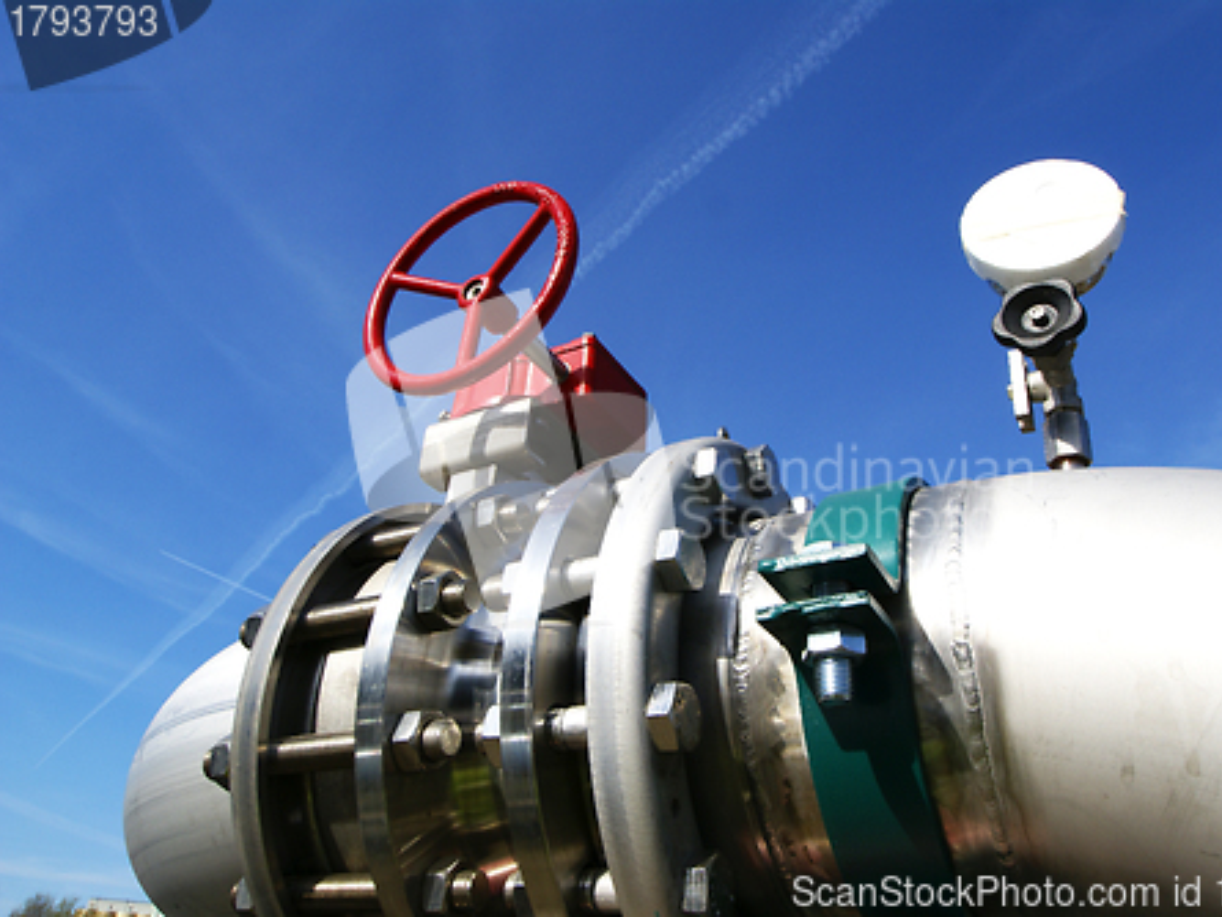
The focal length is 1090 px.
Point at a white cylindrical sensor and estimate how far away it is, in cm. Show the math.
Pixel: (1044, 226)
Opposite edges: (962, 242), (1121, 207)
Size in the image = √((1121 - 962)² + (242 - 207)²) = 163 px
Physical size ≈ 11.7 cm
Distance from the camera = focal length · physical size / size in the image = 1090 · 11.7 / 163 = 78.2 cm
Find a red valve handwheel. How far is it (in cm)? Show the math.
Pixel: (476, 289)
Opposite edges: (383, 380), (564, 201)
Size in the image = √((564 - 383)² + (380 - 201)²) = 255 px
Physical size ≈ 21.6 cm
Distance from the camera = focal length · physical size / size in the image = 1090 · 21.6 / 255 = 92.3 cm
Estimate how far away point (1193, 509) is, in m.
0.528
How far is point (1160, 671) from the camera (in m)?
0.489
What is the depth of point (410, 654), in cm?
59.7
